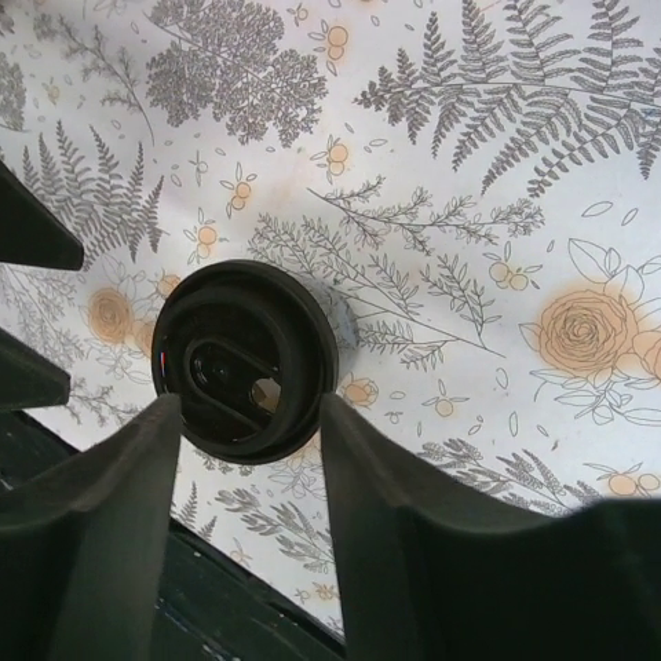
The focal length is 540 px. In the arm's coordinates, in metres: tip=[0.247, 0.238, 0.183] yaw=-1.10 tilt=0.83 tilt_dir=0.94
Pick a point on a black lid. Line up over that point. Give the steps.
Black lid: pixel (245, 350)
Spot straight below the gripper: (334, 359)
Error right in the picture ~ -0.033 m
Error up in the picture ~ 0.003 m
Picture right, in the arm's axes = (cos(yaw), sin(yaw)) = (cos(-1.10), sin(-1.10)) = (0.454, -0.891)
Picture up, in the arm's axes = (-sin(yaw), cos(yaw)) = (0.891, 0.454)
Move = error right * picture right + error up * picture up = -0.033 * (0.454, -0.891) + 0.003 * (0.891, 0.454) = (-0.012, 0.031) m
Goal = tip + move = (0.247, 0.238) + (-0.012, 0.031) = (0.235, 0.269) m
Distance to move = sqrt((-0.012)**2 + 0.031**2) = 0.033 m
Lined up to begin with (within 0.02 m)? 0.033 >= 0.02, so no
